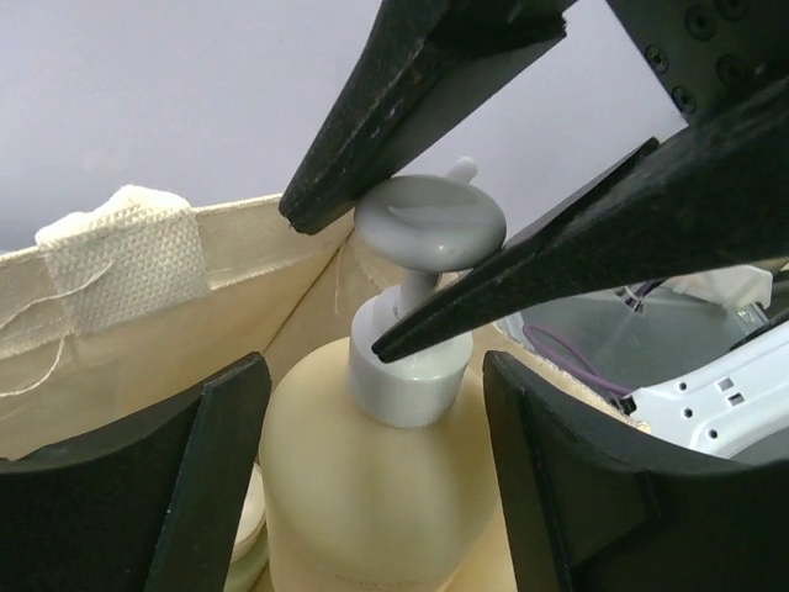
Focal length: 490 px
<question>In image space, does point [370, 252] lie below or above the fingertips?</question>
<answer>above</answer>
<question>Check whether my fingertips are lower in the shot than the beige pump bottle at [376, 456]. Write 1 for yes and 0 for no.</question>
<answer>0</answer>
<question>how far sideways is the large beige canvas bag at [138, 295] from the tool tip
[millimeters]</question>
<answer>left: 66</answer>
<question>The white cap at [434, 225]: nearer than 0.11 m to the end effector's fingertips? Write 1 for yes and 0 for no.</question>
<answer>1</answer>
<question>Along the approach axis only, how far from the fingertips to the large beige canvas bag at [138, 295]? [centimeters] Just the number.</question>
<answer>0.7</answer>
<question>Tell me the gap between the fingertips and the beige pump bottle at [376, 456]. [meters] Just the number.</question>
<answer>0.031</answer>
